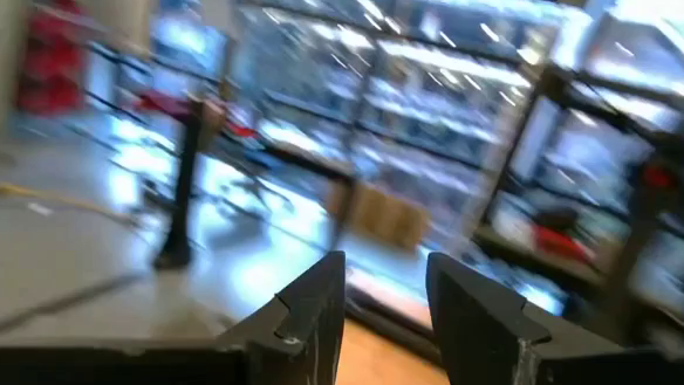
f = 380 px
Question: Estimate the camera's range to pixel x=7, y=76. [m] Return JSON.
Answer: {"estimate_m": 2.9}

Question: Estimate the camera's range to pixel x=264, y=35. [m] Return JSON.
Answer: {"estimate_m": 3.5}

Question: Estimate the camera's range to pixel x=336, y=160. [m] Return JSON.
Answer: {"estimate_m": 2.1}

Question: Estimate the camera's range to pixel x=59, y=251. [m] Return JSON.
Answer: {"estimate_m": 2.0}

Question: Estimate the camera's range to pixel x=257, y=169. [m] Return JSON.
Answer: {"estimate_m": 3.2}

